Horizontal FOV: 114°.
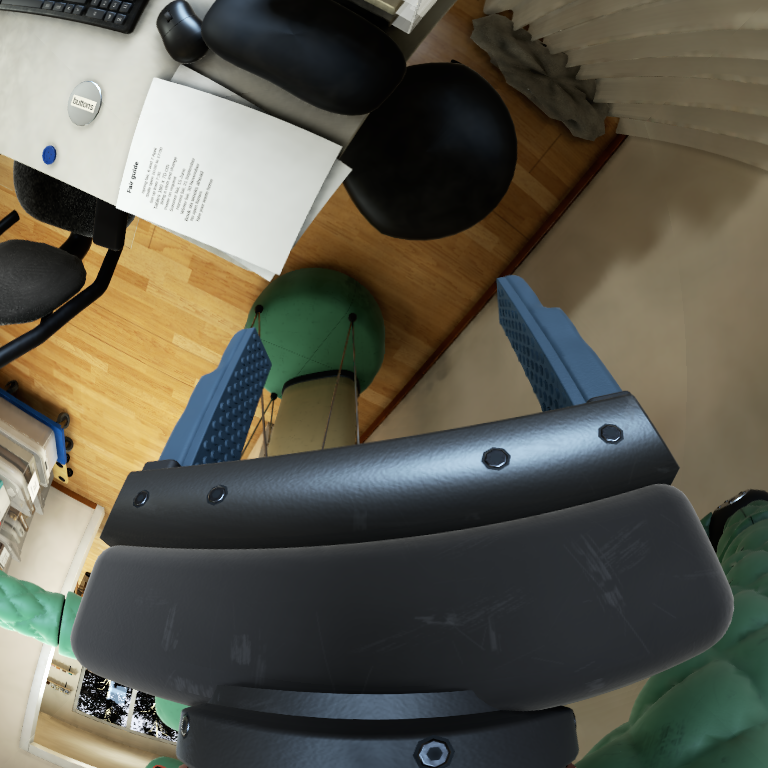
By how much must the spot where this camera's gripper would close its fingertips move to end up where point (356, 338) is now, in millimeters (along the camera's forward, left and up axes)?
(1135, 89, 128)

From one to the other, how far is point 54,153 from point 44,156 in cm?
2.8

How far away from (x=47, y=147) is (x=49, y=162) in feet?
0.089

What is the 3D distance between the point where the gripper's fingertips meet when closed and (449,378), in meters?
1.273

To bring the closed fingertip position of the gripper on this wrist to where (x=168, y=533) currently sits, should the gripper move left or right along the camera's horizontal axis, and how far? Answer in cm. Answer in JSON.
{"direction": "left", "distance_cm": 3.7}

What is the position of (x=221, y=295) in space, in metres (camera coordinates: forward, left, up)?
(1.400, 0.640, 0.349)

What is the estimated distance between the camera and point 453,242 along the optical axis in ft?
4.241

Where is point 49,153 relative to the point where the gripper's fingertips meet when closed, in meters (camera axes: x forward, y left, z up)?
(0.227, 0.545, 0.353)

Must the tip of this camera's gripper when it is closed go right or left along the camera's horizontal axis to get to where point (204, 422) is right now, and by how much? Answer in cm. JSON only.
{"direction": "left", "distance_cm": 5.1}

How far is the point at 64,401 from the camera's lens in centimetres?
173.7

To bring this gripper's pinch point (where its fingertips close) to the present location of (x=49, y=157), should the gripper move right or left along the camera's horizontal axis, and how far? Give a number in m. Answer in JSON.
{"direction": "left", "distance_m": 0.547}

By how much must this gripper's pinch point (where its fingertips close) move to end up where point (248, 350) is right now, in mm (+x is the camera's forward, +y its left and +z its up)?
(-10, 49, -12)

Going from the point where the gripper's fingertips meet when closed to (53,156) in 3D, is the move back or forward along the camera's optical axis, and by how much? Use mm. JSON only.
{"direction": "forward", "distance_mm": 231}

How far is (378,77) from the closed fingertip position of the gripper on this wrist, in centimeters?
35.9

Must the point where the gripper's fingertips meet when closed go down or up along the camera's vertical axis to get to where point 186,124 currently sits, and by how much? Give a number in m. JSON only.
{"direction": "up", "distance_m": 0.327}

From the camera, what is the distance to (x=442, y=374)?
1.460m

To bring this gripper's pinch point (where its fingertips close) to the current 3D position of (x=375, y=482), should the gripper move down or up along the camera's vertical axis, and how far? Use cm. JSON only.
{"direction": "down", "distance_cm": 4.1}

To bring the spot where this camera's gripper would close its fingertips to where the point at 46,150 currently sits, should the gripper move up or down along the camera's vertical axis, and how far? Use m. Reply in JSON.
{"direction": "up", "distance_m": 0.359}

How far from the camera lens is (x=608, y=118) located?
3.157 feet

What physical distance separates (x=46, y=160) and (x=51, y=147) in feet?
0.089
